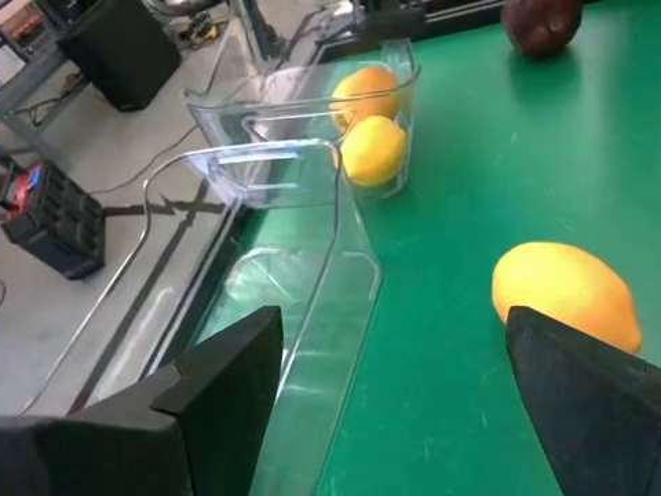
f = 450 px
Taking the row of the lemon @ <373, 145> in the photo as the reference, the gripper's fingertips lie below it.
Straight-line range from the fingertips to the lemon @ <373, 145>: 26.8 centimeters.
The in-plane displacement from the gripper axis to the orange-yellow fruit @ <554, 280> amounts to 8.6 centimeters to the right and 3.4 centimeters down.
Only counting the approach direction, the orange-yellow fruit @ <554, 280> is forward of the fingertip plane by 10.7 centimeters.
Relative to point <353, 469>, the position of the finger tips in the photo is higher.
